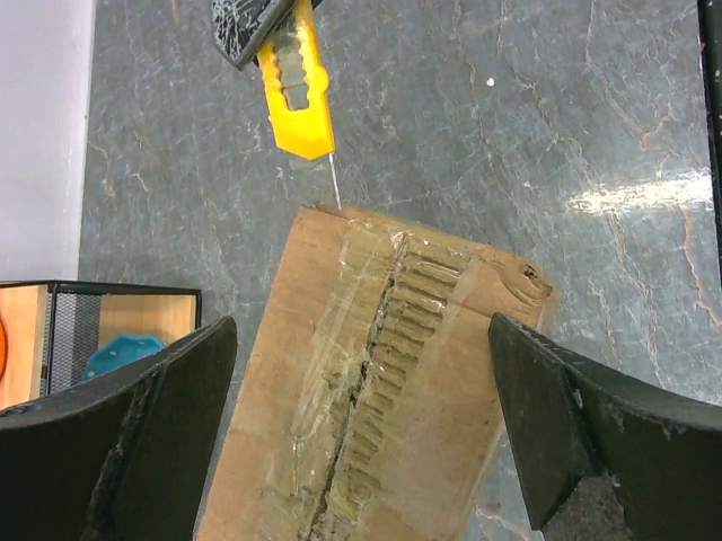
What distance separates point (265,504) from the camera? 16.1 cm.
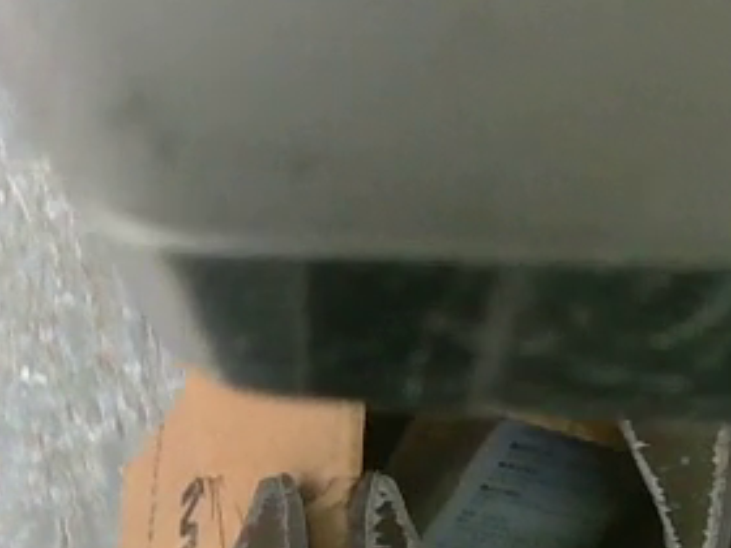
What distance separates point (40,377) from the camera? 39.1 cm.
